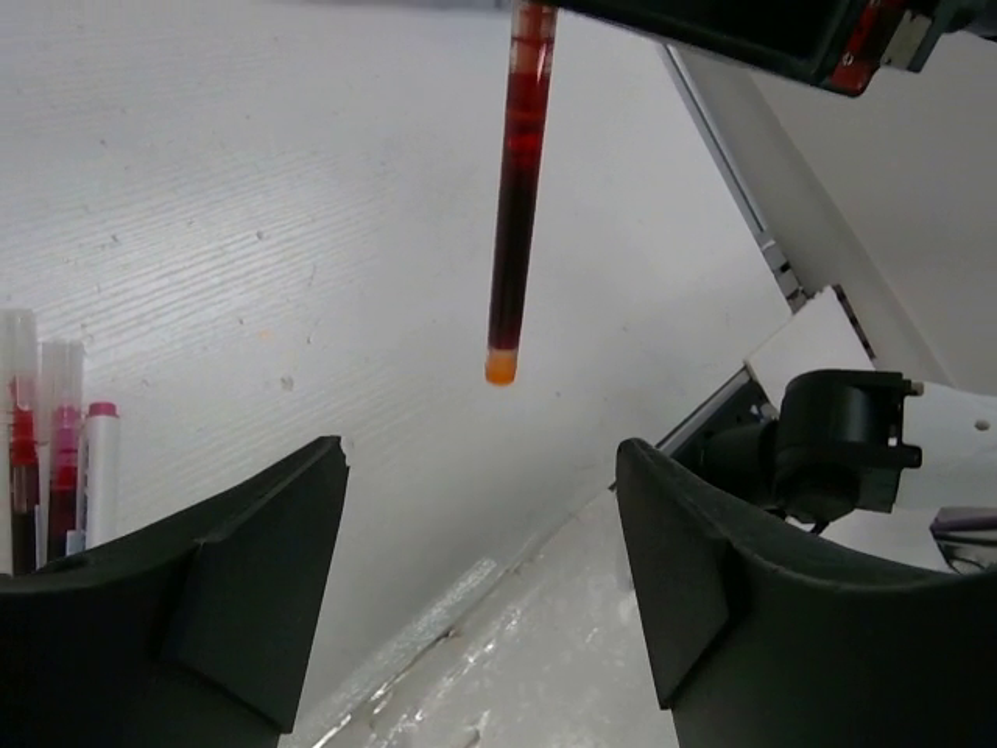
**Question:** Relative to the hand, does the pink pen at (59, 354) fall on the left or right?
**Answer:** For the pink pen at (59, 354), it's left.

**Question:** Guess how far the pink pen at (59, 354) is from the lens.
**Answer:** Looks like 26.8cm.

